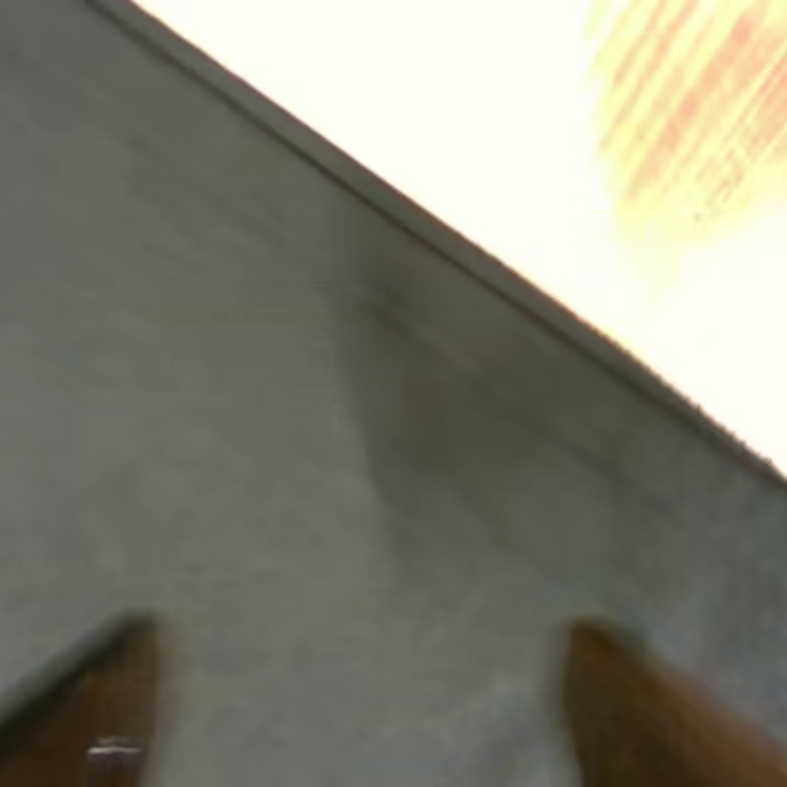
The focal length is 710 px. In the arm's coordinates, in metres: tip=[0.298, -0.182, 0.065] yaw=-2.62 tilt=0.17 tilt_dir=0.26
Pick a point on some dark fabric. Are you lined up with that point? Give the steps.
Dark fabric: at (99, 370)
Where the gripper would land: (410, 429)
Offset right in the picture ≈ -0.075 m
Offset up in the picture ≈ 0.008 m
Picture right, in the arm's axes = (cos(yaw), sin(yaw)) = (cos(-2.62), sin(-2.62)) = (-0.867, -0.498)
Picture up, in the arm's axes = (-sin(yaw), cos(yaw)) = (0.498, -0.867)
Move = offset right × picture right + offset up × picture up = -0.075 × (-0.867, -0.498) + 0.008 × (0.498, -0.867) = (0.069, 0.030) m
Goal = tip + move = (0.298, -0.182) + (0.069, 0.030) = (0.367, -0.152) m
Distance to move = √(0.069² + 0.030²) = 0.075 m
Lined up (within 0.02 m)? 0.075 ≥ 0.02, so no
